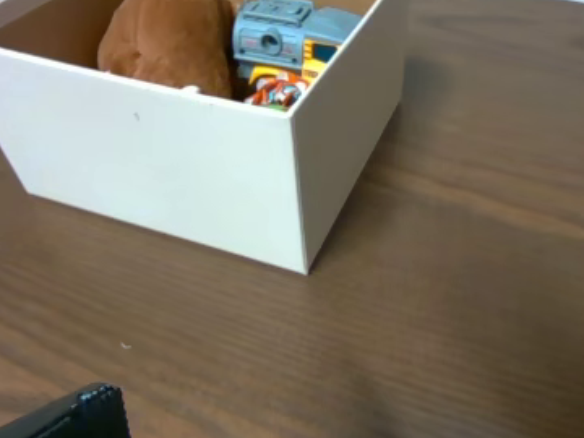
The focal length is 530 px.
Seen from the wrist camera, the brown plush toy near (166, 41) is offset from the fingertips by 12.1 cm to the left.
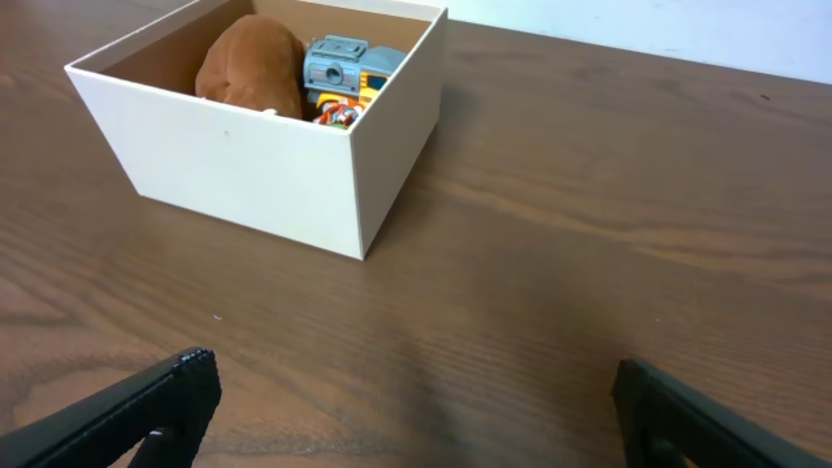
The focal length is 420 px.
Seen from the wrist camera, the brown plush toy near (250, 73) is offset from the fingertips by 12.1 cm to the left.
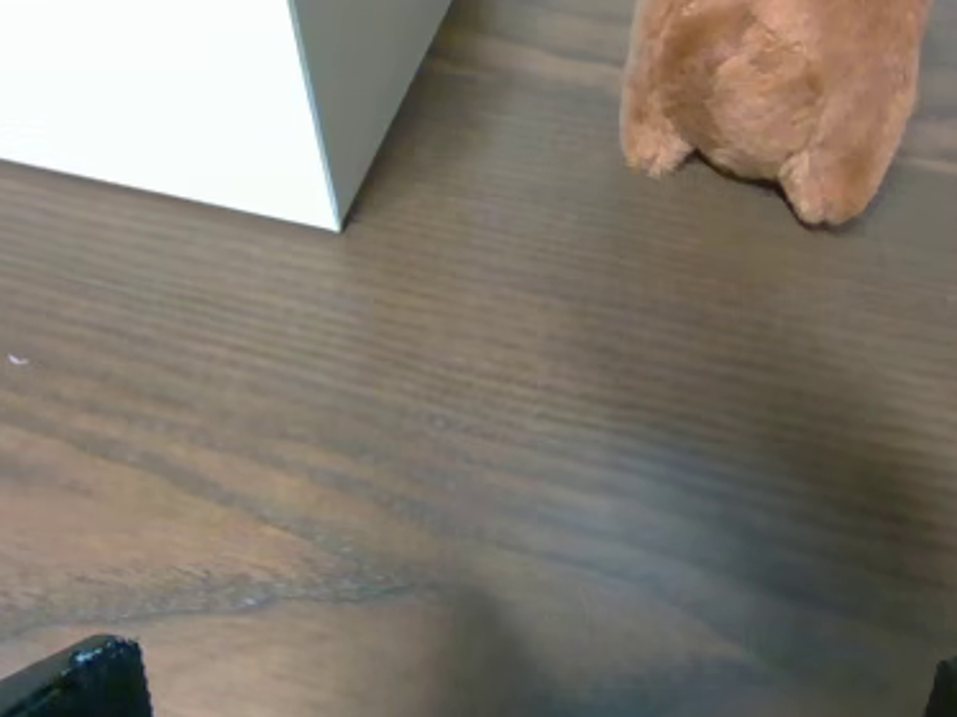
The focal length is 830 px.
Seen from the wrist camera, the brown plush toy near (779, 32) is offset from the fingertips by 6.4 cm to the right.
